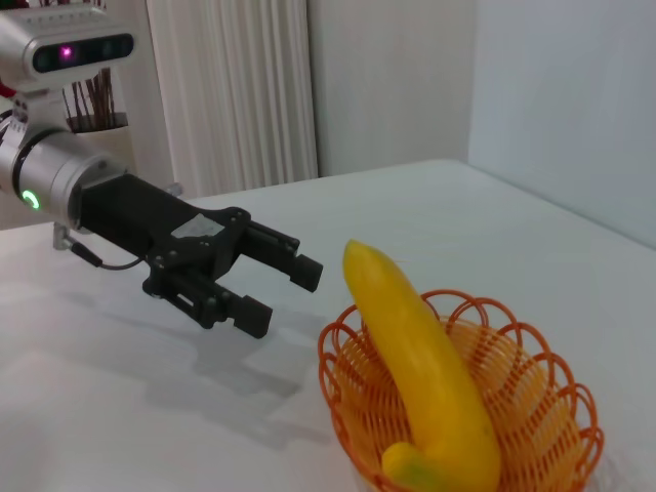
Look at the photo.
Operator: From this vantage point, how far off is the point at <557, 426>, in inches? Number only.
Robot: 11.7
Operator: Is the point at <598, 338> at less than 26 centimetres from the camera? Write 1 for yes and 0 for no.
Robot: 0
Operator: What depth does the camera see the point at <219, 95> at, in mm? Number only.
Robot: 1466
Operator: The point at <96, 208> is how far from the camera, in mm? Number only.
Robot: 362
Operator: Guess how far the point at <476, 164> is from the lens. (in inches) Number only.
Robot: 29.7
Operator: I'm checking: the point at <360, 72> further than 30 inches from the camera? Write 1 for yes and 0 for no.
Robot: 1
